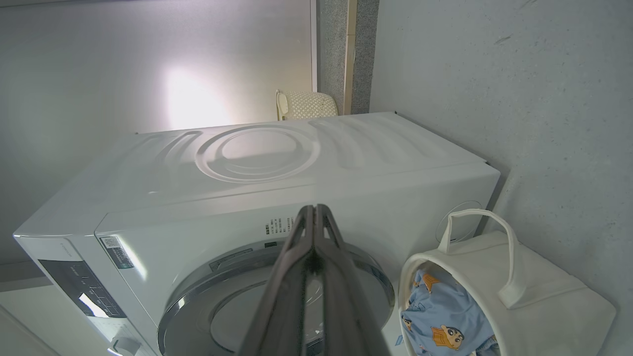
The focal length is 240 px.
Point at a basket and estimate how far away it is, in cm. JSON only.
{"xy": [543, 291], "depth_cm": 33.7}
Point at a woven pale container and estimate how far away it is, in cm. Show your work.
Pixel: (309, 105)
Edges: (276, 105), (335, 102)
Size in the image = sqrt((335 - 276)**2 + (105 - 102)**2) = 59 px
Actual size ~ 25.2 cm
Distance from the camera = focal length * actual size / size in the image = 240 * 25.2 / 59 = 102.5 cm
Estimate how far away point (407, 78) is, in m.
0.774
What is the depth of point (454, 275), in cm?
35.6
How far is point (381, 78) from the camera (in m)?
0.928
